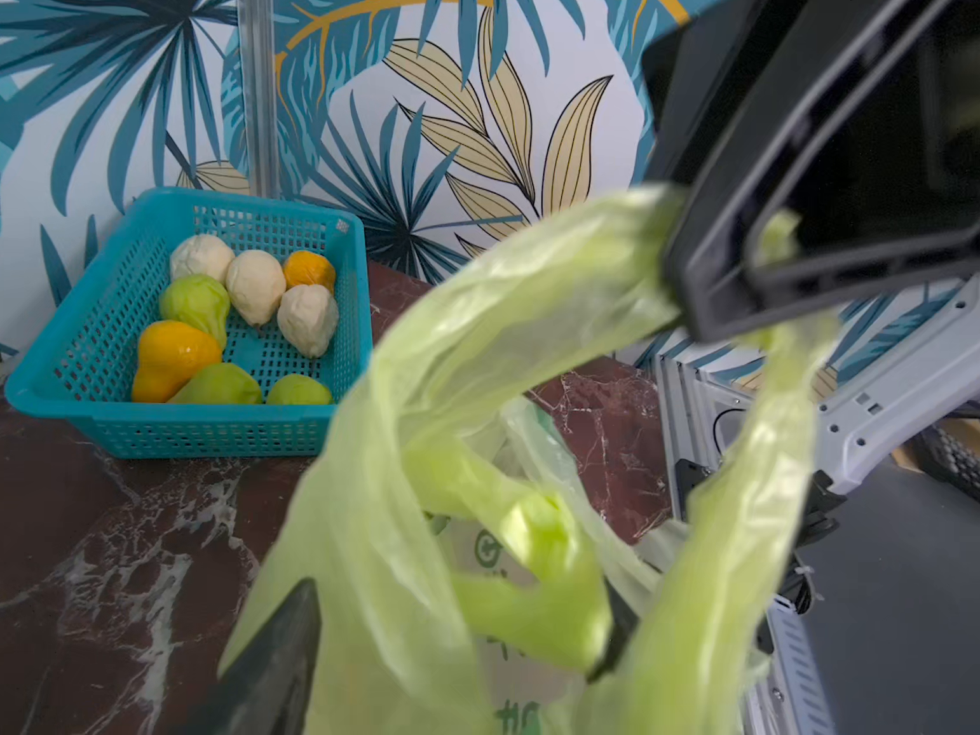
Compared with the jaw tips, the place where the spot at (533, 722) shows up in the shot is lower.
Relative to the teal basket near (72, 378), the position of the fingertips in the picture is lower.
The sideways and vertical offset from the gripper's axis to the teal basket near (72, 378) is 32 cm left and 9 cm down.
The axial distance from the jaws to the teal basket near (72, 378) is 25 cm.
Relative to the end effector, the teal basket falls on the left.
